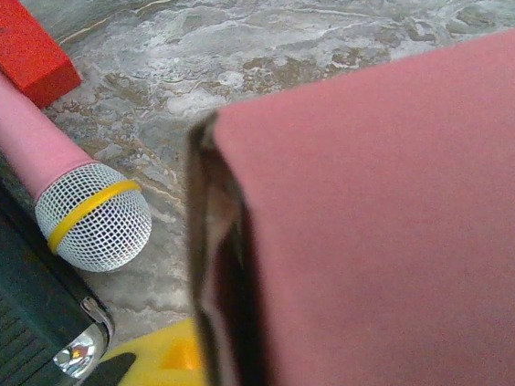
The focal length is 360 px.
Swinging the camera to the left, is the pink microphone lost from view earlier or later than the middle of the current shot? later
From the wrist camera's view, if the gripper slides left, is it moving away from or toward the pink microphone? toward
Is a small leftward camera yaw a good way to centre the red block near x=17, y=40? yes
